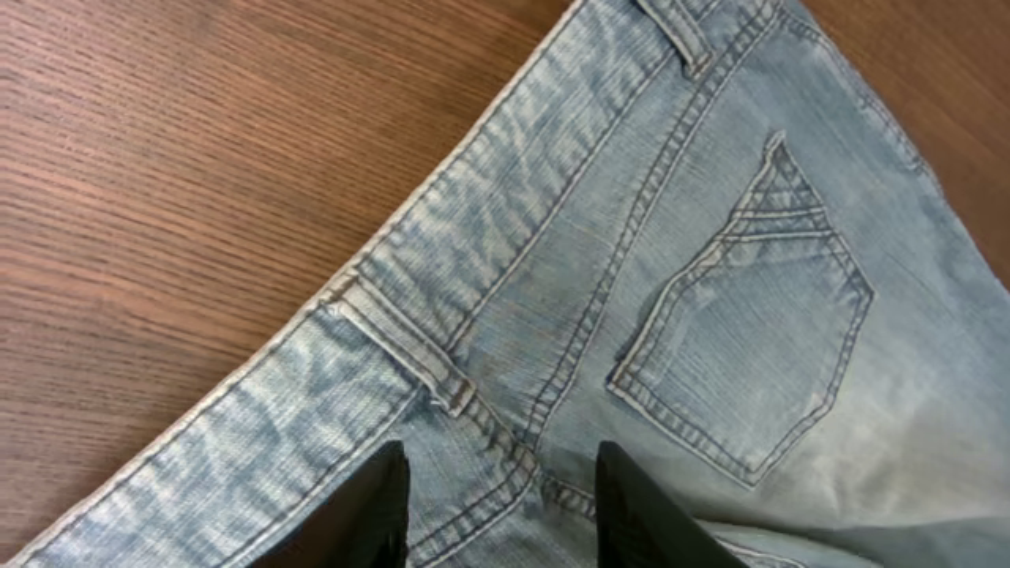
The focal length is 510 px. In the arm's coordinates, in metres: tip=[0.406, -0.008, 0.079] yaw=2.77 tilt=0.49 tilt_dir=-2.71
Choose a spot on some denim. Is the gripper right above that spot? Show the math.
Denim: at (674, 276)
Where the gripper would land: (417, 360)
Gap right in the image: about 0.111 m
Gap up in the image: about 0.024 m
Image right, in the arm's axes = (cos(yaw), sin(yaw)) = (cos(2.77), sin(2.77)) = (-0.932, 0.363)
Image up, in the arm's axes = (-sin(yaw), cos(yaw)) = (-0.363, -0.932)
Move = gap right * image right + gap up * image up = 0.111 * (-0.932, 0.363) + 0.024 * (-0.363, -0.932) = (-0.112, 0.018) m
Goal = tip + move = (0.406, -0.008) + (-0.112, 0.018) = (0.294, 0.010) m
Distance to move = sqrt((-0.112)^2 + 0.018^2) = 0.113 m
Lined up (within 0.02 m)? 0.113 >= 0.02, so no
